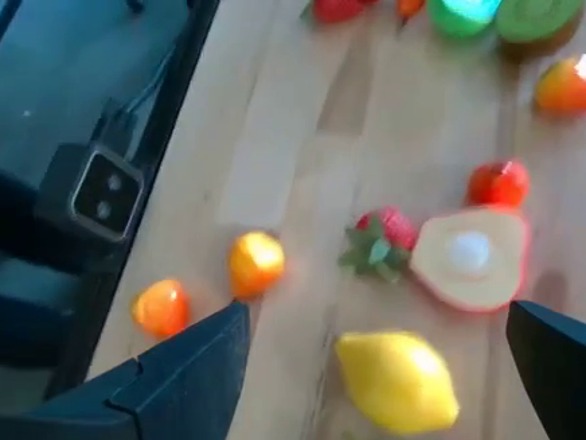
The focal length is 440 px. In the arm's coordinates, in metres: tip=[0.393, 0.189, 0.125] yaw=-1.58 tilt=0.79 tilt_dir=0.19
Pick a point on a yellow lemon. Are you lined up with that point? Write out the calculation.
Yellow lemon: at (398, 381)
Where the gripper would land, going straight down: (410, 366)
Gap right in the picture ≈ -0.005 m
Gap up in the picture ≈ -0.007 m
Picture right, in the arm's axes = (cos(yaw), sin(yaw)) = (cos(-1.58), sin(-1.58)) = (-0.009, -1.000)
Picture up, in the arm's axes = (-sin(yaw), cos(yaw)) = (1.000, -0.009)
Move = gap right × picture right + gap up × picture up = -0.005 × (-0.009, -1.000) + (-0.007) × (1.000, -0.009) = (-0.007, 0.005) m
New position = tip + move = (0.393, 0.189) + (-0.007, 0.005) = (0.386, 0.194) m
Length of the move = √((-0.007)² + 0.005²) = 0.009 m
Lined up (within 0.02 m)? 0.009 < 0.02, so yes
